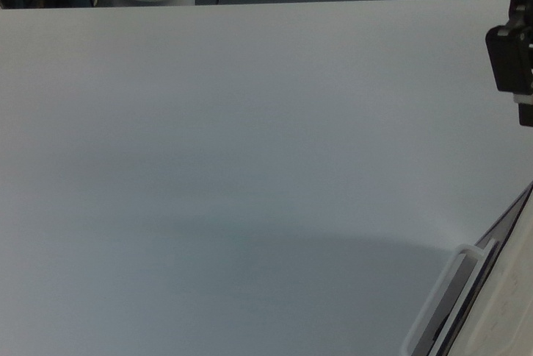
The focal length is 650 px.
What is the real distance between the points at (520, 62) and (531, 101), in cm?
5.2
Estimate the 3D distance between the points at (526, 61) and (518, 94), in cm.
4.4
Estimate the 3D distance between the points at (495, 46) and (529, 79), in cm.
4.1
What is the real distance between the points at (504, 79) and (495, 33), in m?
0.046
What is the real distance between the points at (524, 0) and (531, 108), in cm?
9.2
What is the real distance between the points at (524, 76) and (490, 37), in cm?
4.3
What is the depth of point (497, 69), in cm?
54.0
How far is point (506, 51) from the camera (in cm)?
52.1
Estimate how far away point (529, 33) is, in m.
0.535
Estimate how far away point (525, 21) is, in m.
0.521
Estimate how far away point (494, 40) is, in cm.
52.1
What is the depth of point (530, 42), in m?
0.544
